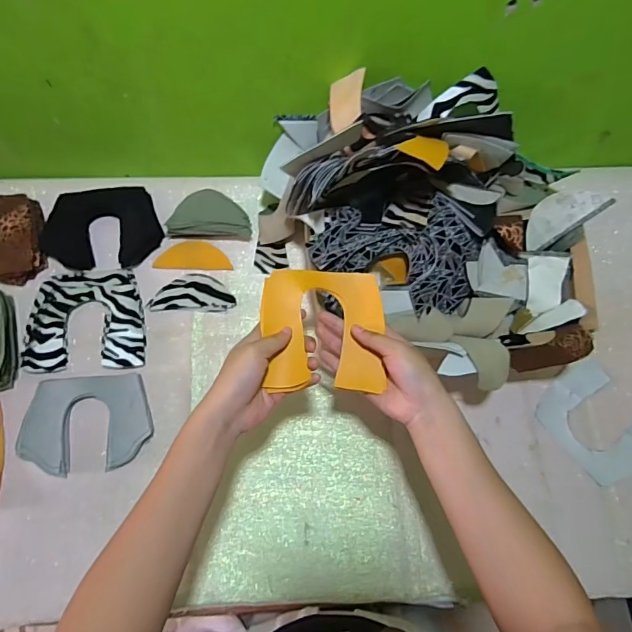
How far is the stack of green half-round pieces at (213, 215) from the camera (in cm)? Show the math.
Edges: (164, 224), (251, 228)
Actual size ≈ 13.0 cm
Size in pixels = √((251 − 164)² + (228 − 224)²) = 87 px
Focal length ≈ 440 px
Depth = focal length × actual size / size in pixels = 440 × 13.0 / 87 = 65.7 cm
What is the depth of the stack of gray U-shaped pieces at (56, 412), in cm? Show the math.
Edges: (18, 431), (153, 431)
Actual size ≈ 16.9 cm
Size in pixels = 153 − 18 = 135 px
Depth = focal length × actual size / size in pixels = 440 × 16.9 / 135 = 55.1 cm
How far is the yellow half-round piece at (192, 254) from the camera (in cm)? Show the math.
Edges: (152, 263), (231, 263)
Actual size ≈ 11.9 cm
Size in pixels = 231 − 152 = 79 px
Depth = focal length × actual size / size in pixels = 440 × 11.9 / 79 = 66.3 cm
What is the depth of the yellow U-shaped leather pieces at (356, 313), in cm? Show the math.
Edges: (259, 330), (385, 330)
Actual size ≈ 12.7 cm
Size in pixels = 385 − 259 = 126 px
Depth = focal length × actual size / size in pixels = 440 × 12.7 / 126 = 44.3 cm
